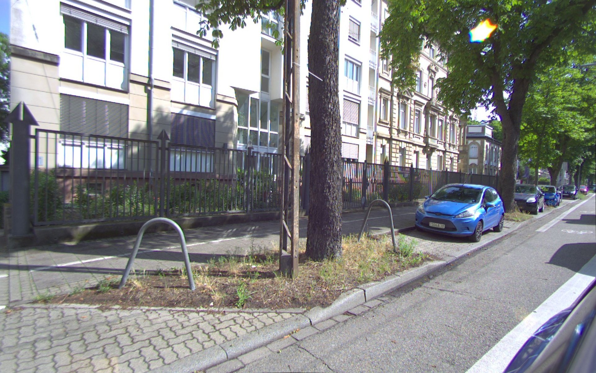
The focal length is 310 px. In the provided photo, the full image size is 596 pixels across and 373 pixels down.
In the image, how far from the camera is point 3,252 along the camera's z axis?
510 cm

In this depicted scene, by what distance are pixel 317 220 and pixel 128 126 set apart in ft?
33.4

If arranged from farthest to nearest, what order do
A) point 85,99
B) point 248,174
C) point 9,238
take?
point 85,99 → point 248,174 → point 9,238

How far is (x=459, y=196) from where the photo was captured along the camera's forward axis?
1015 centimetres

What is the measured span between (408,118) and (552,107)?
405 inches

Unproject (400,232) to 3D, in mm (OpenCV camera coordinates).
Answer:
(2981, 1344, 8611)

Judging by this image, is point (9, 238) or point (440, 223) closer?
point (9, 238)

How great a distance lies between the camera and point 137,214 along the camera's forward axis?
7.23 meters

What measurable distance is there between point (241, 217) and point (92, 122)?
7067 millimetres

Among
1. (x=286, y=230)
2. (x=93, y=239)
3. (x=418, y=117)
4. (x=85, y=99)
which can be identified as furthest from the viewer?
(x=418, y=117)

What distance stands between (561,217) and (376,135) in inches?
505

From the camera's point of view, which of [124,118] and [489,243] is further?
[124,118]

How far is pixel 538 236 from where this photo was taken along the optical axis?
912 centimetres

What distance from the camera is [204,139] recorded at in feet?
46.9

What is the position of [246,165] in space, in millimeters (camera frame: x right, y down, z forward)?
(-1377, -480, 8811)

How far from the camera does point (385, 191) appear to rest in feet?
47.1

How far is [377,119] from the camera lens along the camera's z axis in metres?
24.4

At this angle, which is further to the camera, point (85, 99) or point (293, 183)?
point (85, 99)

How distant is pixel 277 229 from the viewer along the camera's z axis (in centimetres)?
779

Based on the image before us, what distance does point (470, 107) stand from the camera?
13160mm

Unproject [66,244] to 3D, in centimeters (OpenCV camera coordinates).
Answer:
(-416, 109, 565)

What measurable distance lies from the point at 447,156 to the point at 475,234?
29.9 metres

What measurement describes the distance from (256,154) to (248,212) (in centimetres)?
855
